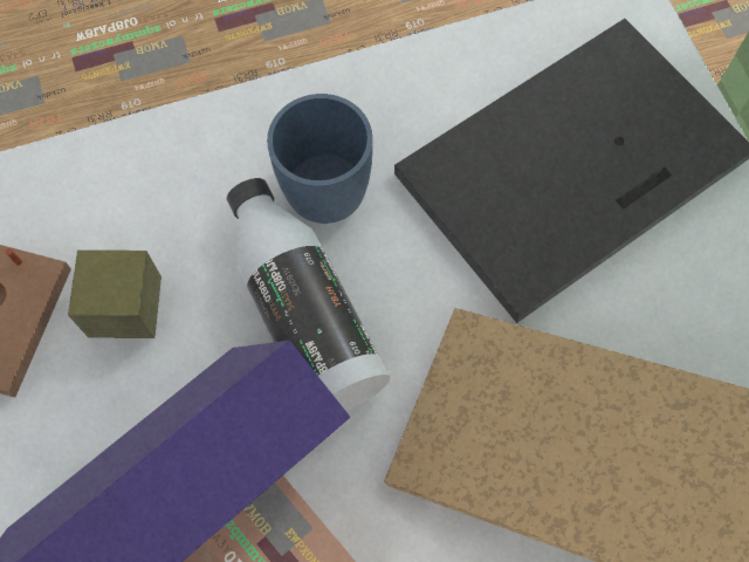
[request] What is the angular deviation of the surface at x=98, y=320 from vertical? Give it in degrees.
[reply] 2
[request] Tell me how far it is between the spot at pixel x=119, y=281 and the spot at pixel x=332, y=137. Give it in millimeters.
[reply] 181
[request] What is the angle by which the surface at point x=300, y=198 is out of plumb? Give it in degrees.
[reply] 3
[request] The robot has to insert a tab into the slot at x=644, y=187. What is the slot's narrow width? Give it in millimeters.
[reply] 9
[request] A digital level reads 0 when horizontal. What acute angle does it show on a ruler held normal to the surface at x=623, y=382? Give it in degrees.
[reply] 75
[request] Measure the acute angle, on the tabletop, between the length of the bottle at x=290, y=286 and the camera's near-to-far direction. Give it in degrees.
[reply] 25
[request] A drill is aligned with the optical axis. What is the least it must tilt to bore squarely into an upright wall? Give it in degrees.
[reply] 68
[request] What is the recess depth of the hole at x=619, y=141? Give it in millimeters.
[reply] 4
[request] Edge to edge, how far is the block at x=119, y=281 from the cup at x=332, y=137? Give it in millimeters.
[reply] 98
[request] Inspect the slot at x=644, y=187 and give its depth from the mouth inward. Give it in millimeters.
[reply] 8
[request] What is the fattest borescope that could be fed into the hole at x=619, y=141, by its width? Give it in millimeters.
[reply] 8
